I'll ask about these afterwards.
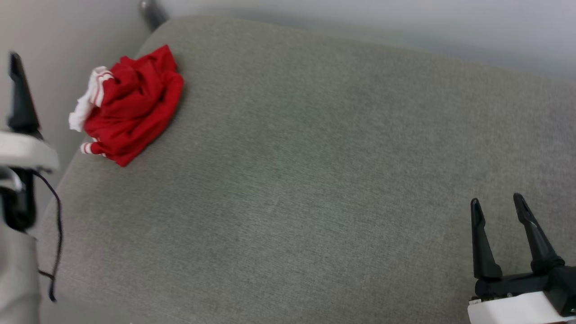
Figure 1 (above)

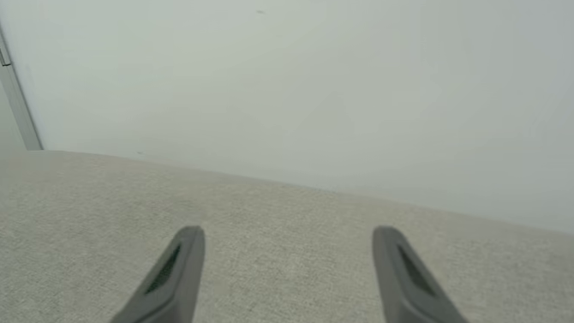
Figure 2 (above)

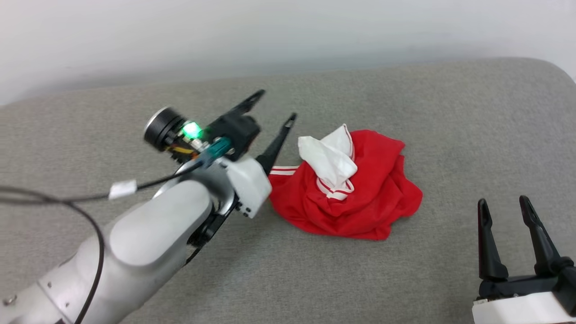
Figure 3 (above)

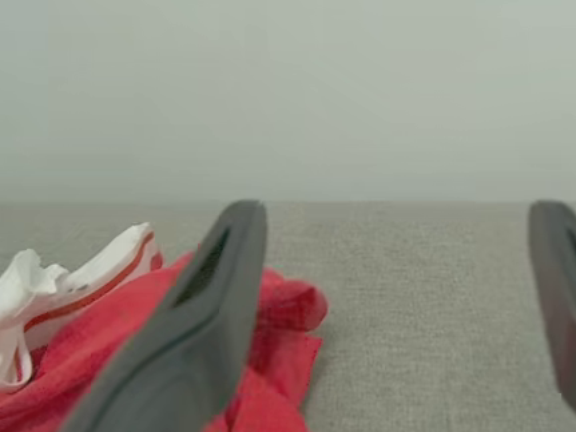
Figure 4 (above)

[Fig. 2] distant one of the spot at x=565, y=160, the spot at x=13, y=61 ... spot at x=13, y=61
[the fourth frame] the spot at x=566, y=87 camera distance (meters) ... 0.585
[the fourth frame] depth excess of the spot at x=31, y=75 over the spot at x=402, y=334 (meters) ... 0.334
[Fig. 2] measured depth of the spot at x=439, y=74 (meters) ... 0.498
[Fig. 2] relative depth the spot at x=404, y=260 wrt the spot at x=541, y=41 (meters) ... -0.352
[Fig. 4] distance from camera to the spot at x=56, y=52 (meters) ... 0.654
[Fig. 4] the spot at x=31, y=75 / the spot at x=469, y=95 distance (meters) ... 0.424
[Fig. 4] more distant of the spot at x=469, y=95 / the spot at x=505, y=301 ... spot at x=469, y=95
